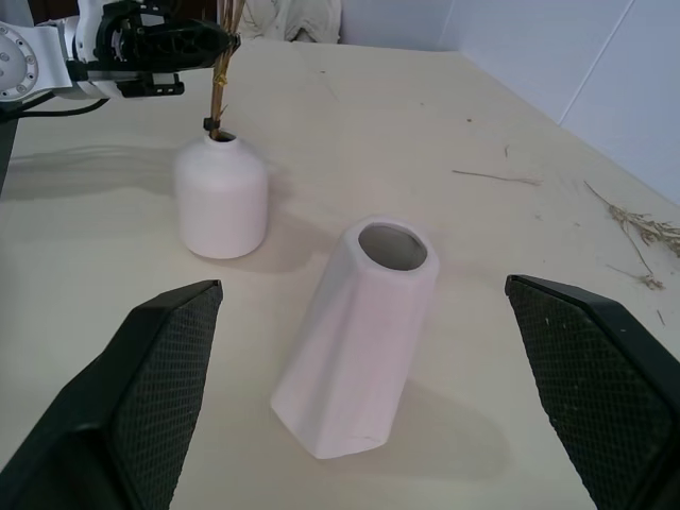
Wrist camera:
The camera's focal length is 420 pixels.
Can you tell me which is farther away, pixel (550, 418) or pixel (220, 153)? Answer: pixel (220, 153)
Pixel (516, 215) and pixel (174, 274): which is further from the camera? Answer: pixel (516, 215)
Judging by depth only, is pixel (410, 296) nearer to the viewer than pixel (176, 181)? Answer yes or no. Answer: Yes
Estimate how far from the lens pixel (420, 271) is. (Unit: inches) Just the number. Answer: 6.7
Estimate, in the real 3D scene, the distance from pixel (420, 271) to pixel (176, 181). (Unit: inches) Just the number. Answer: 8.3
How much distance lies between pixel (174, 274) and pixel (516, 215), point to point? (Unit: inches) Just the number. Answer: 14.4
